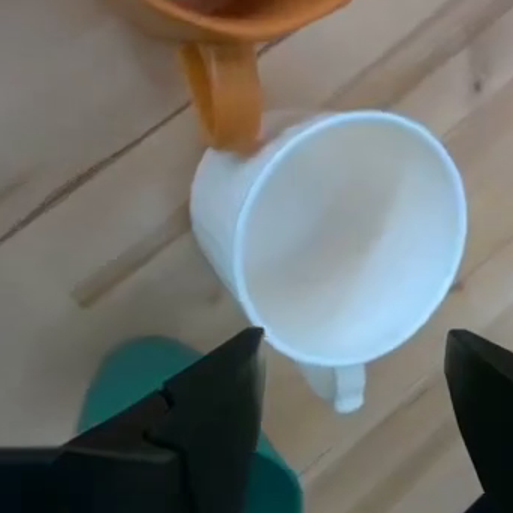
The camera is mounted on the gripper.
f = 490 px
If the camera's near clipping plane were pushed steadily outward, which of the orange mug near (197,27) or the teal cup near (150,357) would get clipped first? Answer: the orange mug
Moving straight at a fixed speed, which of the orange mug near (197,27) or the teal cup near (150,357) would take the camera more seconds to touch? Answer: the teal cup
